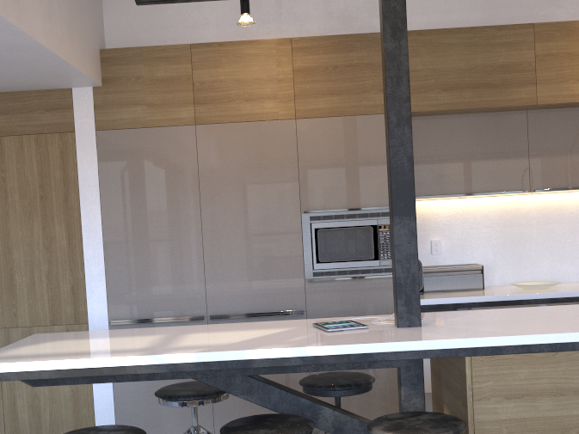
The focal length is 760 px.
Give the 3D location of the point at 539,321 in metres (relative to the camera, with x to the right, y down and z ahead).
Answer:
(1.03, 0.43, 3.13)

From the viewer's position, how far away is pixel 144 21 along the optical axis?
4.76 meters

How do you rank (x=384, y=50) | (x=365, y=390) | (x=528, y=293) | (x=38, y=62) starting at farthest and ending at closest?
(x=528, y=293) > (x=38, y=62) > (x=365, y=390) > (x=384, y=50)

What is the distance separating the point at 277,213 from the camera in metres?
4.59

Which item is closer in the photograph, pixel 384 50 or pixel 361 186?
pixel 384 50

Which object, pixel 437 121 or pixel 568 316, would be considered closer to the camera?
pixel 568 316

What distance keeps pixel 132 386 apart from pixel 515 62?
3.01 meters

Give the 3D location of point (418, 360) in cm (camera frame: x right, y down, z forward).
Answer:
(54, 60, 317)

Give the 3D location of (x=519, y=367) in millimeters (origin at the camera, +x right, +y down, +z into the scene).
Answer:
(857, 561, 2820)

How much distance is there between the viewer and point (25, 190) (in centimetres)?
461

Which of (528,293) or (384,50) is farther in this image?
(528,293)

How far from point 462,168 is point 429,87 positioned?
1.85 feet

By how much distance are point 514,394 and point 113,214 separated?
8.84 feet

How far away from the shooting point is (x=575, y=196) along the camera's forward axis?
5171 mm

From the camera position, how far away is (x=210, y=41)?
15.6 feet

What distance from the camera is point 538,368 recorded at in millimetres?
2818

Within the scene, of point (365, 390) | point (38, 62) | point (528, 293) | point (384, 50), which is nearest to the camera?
point (384, 50)

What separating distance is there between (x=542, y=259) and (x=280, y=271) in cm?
186

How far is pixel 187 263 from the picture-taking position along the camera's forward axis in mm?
4595

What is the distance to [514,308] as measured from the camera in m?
3.59

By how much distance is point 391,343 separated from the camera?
9.24ft

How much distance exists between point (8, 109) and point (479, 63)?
283cm

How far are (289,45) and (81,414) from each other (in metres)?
2.56
